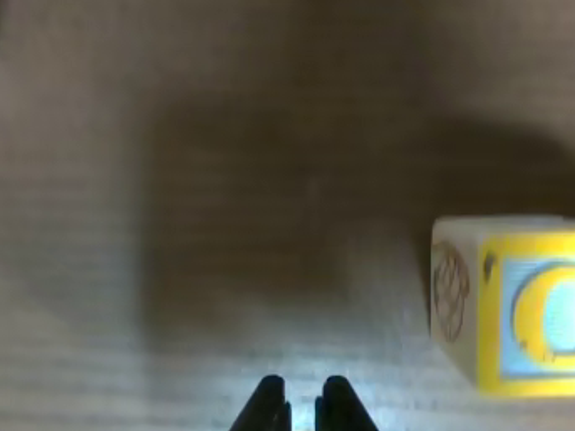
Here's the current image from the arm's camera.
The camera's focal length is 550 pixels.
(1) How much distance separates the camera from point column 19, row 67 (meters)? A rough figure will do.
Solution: ~0.12 m
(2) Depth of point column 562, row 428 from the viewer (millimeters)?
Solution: ~129 mm
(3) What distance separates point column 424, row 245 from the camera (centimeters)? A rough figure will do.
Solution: ~12 cm
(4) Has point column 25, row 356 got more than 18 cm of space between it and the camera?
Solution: no
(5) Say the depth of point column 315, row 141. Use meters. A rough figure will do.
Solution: ~0.12 m
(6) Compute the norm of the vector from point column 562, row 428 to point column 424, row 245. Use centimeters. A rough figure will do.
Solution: ~6 cm
